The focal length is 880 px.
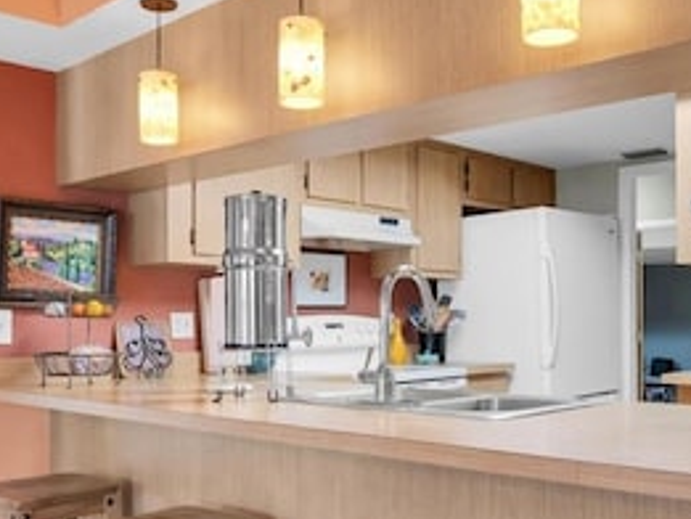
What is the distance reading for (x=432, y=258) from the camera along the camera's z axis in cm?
500

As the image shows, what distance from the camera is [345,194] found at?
4.50 metres

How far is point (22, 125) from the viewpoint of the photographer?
3568 millimetres

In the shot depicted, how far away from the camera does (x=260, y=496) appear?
242 cm

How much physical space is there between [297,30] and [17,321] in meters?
1.79

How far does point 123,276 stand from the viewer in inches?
147

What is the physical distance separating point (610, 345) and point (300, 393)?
2896 mm

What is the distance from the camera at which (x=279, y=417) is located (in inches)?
81.7

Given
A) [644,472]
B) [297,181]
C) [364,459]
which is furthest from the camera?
[297,181]

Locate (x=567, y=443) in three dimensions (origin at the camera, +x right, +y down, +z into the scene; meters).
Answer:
(0.40, 0.33, 1.53)

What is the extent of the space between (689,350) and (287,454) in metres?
5.26

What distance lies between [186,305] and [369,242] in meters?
1.18

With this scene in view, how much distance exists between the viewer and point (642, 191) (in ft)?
18.0

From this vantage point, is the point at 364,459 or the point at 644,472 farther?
the point at 364,459

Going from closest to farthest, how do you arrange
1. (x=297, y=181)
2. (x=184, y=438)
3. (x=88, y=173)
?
(x=184, y=438), (x=88, y=173), (x=297, y=181)

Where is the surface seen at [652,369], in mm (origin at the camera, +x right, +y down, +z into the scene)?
(2382, 854, 6575)

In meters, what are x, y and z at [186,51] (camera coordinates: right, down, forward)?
(-0.52, -0.68, 3.01)

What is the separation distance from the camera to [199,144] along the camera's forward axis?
115 inches

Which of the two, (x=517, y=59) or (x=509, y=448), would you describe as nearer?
(x=509, y=448)

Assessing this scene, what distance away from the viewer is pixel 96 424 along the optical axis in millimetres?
3171

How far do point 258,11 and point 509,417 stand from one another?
149 centimetres

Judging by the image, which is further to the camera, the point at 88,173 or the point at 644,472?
the point at 88,173

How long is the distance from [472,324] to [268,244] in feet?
9.31
